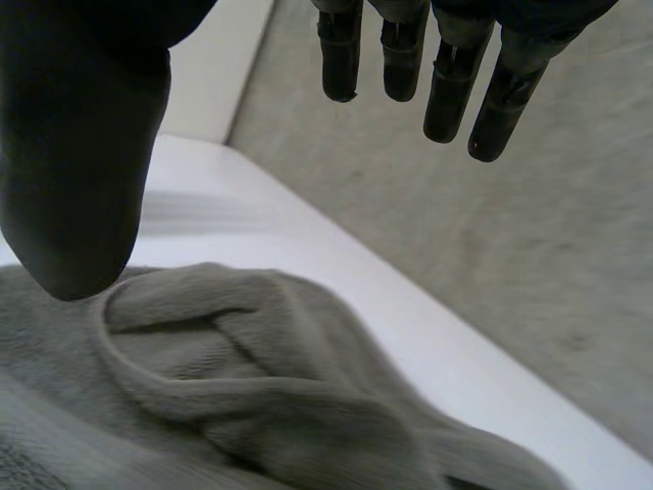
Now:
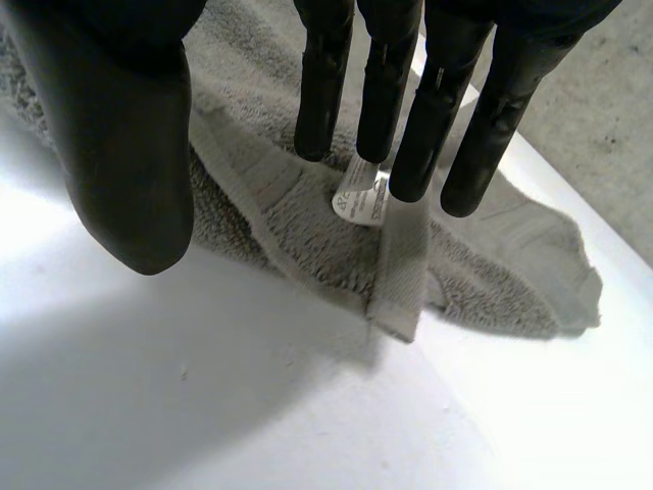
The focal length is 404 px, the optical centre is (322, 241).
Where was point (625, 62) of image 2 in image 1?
[561, 261]
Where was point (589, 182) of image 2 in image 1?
[570, 383]
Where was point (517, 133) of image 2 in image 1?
[479, 336]
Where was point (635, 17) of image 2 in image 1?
[553, 221]
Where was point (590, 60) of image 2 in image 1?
[527, 260]
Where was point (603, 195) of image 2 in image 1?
[591, 397]
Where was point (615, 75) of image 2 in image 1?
[556, 272]
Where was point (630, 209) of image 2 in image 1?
[627, 413]
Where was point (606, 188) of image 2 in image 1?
[592, 389]
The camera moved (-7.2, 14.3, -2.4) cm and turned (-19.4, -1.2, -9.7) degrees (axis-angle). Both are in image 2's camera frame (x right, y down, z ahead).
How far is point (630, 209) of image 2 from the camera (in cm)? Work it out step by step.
In image 1: (627, 413)
Lens distortion: small
Corrected for the turn = (627, 413) rotated by (19.4, 1.2, 9.7) degrees = (590, 313)
Shift in y = 313 − 209 = 104 px
Pixels from centre = 313 − 241 = 72 px
Depth = (focal length × move down − pixels from centre × move ahead) ÷ shift = (404 × 14.3 − 72 × (-2.4)) ÷ 104 = (5777.2 − (-172.8)) ÷ 104 = 5950 ÷ 104 = 57.2 cm
